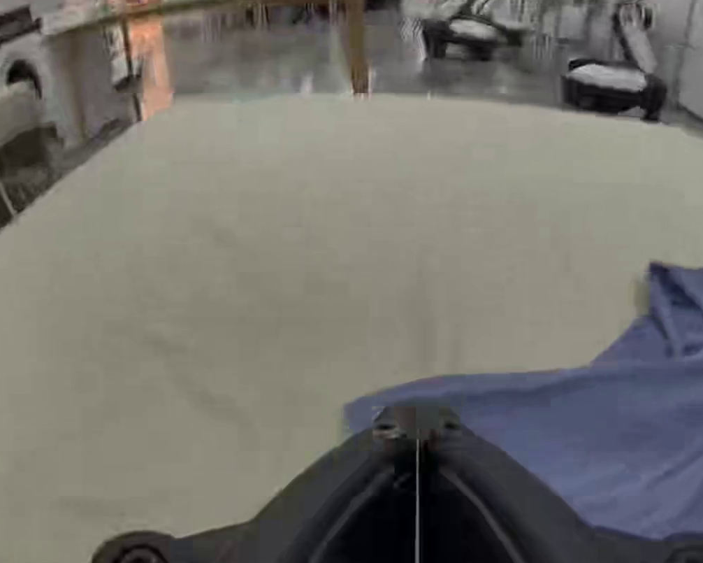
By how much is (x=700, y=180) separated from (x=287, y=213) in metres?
0.782

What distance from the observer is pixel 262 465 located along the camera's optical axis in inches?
10.52

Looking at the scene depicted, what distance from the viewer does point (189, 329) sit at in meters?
0.367

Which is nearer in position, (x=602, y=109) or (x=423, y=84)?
(x=602, y=109)

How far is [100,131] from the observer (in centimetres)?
208.7

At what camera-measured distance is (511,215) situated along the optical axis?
0.486 meters

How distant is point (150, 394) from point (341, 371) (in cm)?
16.6

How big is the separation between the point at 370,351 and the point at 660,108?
103.02 inches

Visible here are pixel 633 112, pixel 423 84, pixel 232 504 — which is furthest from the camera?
pixel 423 84

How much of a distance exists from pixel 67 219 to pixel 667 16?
4.072m

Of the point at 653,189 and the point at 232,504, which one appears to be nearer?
the point at 232,504

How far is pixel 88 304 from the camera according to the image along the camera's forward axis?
39.4cm

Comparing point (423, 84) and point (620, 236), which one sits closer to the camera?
point (620, 236)

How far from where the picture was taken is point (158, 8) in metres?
1.360

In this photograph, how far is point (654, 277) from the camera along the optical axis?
358 millimetres

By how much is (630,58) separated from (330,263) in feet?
8.683

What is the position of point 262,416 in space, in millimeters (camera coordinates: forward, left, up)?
(298, 71, -105)

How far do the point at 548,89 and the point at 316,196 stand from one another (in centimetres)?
283.5

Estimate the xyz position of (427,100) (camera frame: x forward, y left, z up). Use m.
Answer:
(0.861, -0.172, 0.429)

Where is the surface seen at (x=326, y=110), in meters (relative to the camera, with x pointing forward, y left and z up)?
(0.818, 0.063, 0.372)

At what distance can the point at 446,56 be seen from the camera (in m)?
3.109

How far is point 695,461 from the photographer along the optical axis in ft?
0.684

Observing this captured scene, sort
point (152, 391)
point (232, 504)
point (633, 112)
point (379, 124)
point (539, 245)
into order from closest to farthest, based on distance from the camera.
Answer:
point (232, 504) → point (152, 391) → point (539, 245) → point (379, 124) → point (633, 112)
